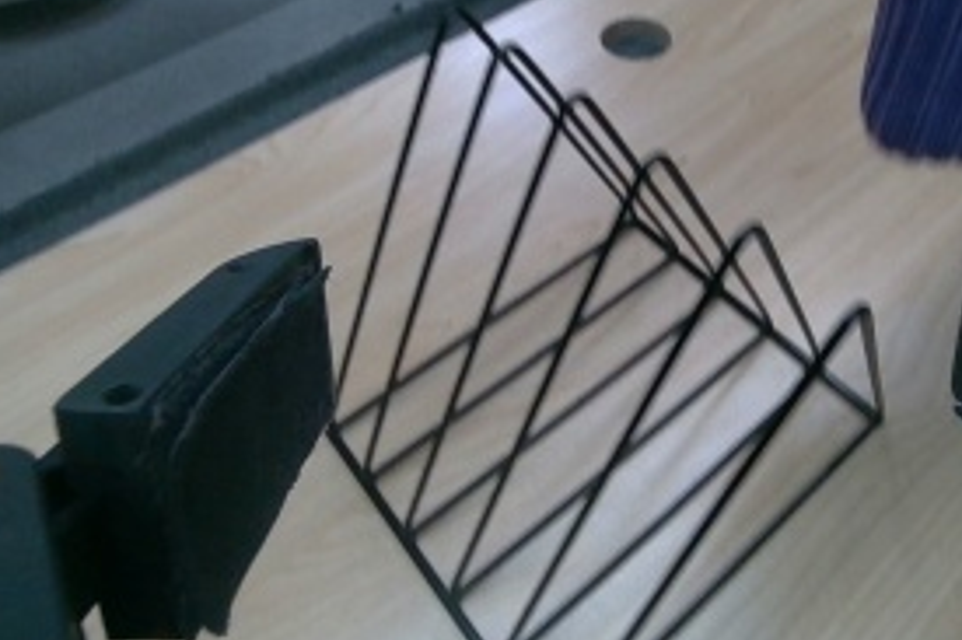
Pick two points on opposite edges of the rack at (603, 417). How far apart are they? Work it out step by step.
Actual span ≈ 23.6 cm
Edge pixels: (375, 252), (761, 547)
Apparent span = √((761 - 375)² + (547 - 252)²) = 486 px
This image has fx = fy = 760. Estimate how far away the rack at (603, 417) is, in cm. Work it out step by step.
Distance = focal length × actual span / apparent span = 760 × 23.6 / 486 = 36.9 cm
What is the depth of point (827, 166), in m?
0.440
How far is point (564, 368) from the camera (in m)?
0.356
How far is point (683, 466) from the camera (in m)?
0.326
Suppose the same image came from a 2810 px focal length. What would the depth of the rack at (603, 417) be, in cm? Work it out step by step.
Distance = focal length × actual span / apparent span = 2810 × 23.6 / 486 = 136.5 cm
